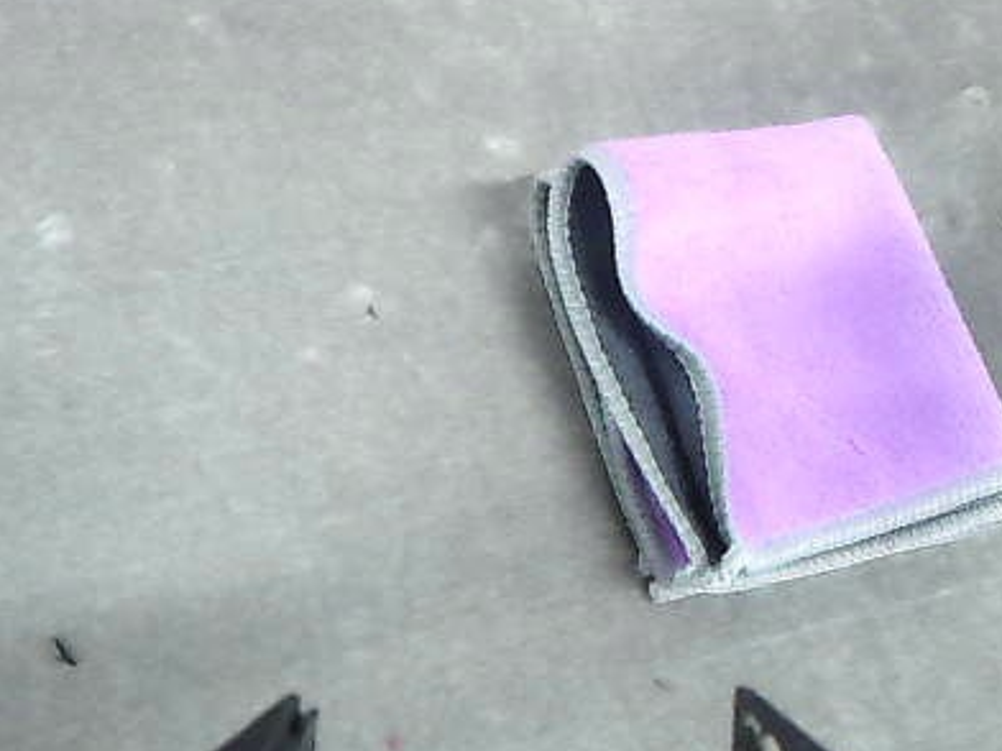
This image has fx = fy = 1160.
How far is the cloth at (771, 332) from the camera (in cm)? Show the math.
True span ≈ 12.5 cm
Endpoints: (705, 133), (849, 564)
Apparent span = √((849 − 705)² + (564 − 133)²) = 454 px
Distance from the camera = focal length × true span ÷ apparent span = 1160 × 12.5 ÷ 454 = 31.9 cm
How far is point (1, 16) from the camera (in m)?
0.315
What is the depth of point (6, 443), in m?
0.271
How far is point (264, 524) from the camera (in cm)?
27.9
